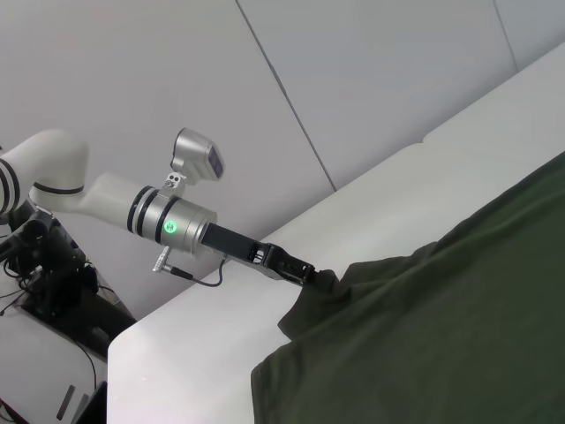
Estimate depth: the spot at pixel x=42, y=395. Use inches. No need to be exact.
roughly 65 inches
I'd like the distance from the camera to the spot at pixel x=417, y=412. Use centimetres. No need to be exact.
roughly 41 centimetres
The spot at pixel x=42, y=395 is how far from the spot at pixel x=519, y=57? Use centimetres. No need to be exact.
roughly 160 centimetres
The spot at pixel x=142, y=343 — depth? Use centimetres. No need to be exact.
roughly 75 centimetres
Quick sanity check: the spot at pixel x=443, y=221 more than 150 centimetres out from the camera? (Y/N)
N
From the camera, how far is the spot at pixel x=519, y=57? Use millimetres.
roughly 914 millimetres
